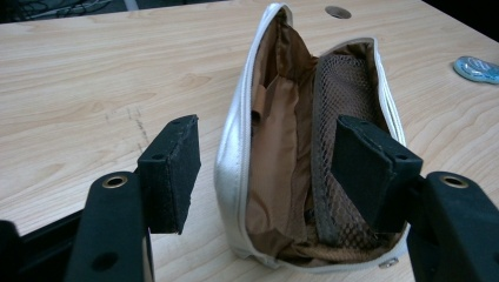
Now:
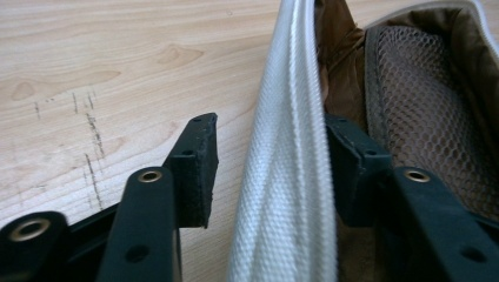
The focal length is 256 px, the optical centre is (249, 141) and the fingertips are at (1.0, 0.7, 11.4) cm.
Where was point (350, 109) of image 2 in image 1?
[307, 110]
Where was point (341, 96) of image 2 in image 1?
[304, 102]
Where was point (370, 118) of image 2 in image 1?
[314, 115]
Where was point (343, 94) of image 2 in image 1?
[304, 101]
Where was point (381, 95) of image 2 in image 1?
[322, 100]
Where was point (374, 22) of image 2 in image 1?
[326, 52]
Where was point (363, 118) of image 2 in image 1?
[310, 115]
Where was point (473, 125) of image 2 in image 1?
[374, 114]
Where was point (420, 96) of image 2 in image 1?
[345, 99]
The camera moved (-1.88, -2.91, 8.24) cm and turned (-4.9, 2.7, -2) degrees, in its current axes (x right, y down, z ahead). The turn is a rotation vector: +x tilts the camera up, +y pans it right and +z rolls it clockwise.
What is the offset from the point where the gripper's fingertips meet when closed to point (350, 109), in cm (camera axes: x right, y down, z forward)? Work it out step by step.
Match in image 1: (307, 110)
Lens distortion: small
Without the rotation = (307, 110) rotated by (4.9, -2.7, 2) degrees = (297, 90)
Disparity in x = 297 − 350 = -53 px
Pixels from centre = 297 − 249 = 48 px
Depth = (focal length × move right − pixels from centre × move ahead) ÷ disparity = (256 × (-1.88) − 48 × 8.24) ÷ (-53) = (-481.28 − 395.52) ÷ (-53) = -876.8 ÷ (-53) = 16.5 cm
Right of the camera = (x − centre x) × depth ÷ focal length = (350 − 249) × 16.5 ÷ 256 = 6.5 cm
Down from the camera = (y − centre y) × depth ÷ focal length = (109 − 141) × 16.5 ÷ 256 = -2.1 cm
Offset = (right, down, depth) − fingertips = (6.5, -2.1, 16.5) − (1.0, 0.7, 11.4) = (5.5, -2.8, 5.1) cm
Would the fingertips close on that exact spot? no
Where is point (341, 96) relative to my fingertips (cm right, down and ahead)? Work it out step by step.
Match in image 1: (304, 102)
Lens distortion: small
Without the rotation = (304, 102) rotated by (4.9, -2.7, 2) degrees = (294, 81)
Disparity in x = 294 − 341 = -47 px
Pixels from centre = 294 − 249 = 45 px
Depth = (focal length × move right − pixels from centre × move ahead) ÷ disparity = (256 × (-1.88) − 45 × 8.24) ÷ (-47) = (-481.28 − 370.8) ÷ (-47) = -852.08 ÷ (-47) = 18.1 cm
Right of the camera = (x − centre x) × depth ÷ focal length = (341 − 249) × 18.1 ÷ 256 = 6.5 cm
Down from the camera = (y − centre y) × depth ÷ focal length = (96 − 141) × 18.1 ÷ 256 = -3.2 cm
Offset = (right, down, depth) − fingertips = (6.5, -3.2, 18.1) − (1.0, 0.7, 11.4) = (5.5, -3.9, 6.7) cm
Would the fingertips close on that exact spot? no
